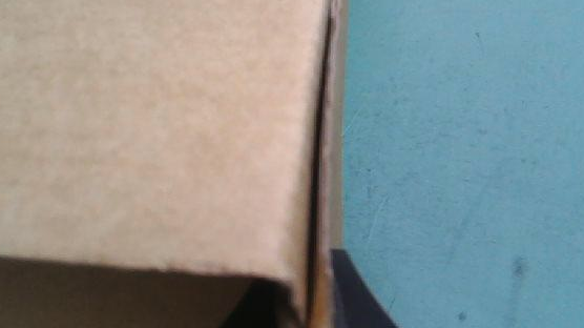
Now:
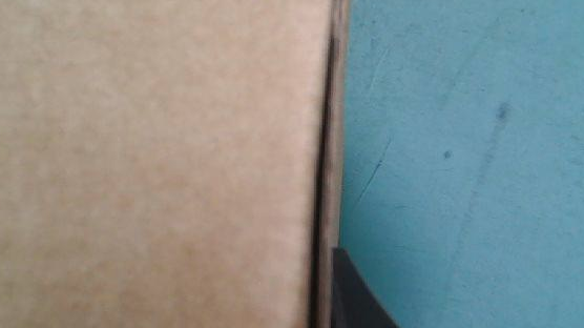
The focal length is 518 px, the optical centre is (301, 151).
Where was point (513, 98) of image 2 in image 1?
[528, 251]
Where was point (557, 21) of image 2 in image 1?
[562, 171]
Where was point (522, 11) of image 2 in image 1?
[523, 161]
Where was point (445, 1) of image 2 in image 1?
[442, 151]
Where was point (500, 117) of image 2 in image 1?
[517, 272]
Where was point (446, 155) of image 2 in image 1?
[461, 316]
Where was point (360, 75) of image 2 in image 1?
[357, 224]
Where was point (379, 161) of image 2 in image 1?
hidden
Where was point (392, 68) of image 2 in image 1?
[391, 218]
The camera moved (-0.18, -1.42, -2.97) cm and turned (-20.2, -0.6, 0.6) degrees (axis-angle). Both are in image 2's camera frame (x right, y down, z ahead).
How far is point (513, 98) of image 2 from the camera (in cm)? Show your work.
Match in image 1: (528, 251)
Lens distortion: small
Without the rotation = (528, 251) rotated by (20.2, 0.6, -0.6) degrees = (534, 64)
Shift in y = 64 - 98 = -34 px
Pixels from centre = 64 - 151 = -87 px
Depth = (focal length * move down - pixels from centre * move ahead) / shift = (518 * (-1.42) - (-87) * (-2.97)) / (-34) = (-735.56 - 258.39) / (-34) = -993.95 / (-34) = 29.2 cm
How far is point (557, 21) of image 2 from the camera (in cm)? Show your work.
Match in image 1: (562, 171)
Lens distortion: small
Without the rotation = (562, 171) rotated by (20.2, 0.6, -0.6) degrees = (582, -21)
Shift in y = -21 - 21 = -42 px
Pixels from centre = -21 - 151 = -172 px
Depth = (focal length * move down - pixels from centre * move ahead) / shift = (518 * (-1.42) - (-172) * (-2.97)) / (-42) = (-735.56 - 510.84) / (-42) = -1246.4 / (-42) = 29.7 cm
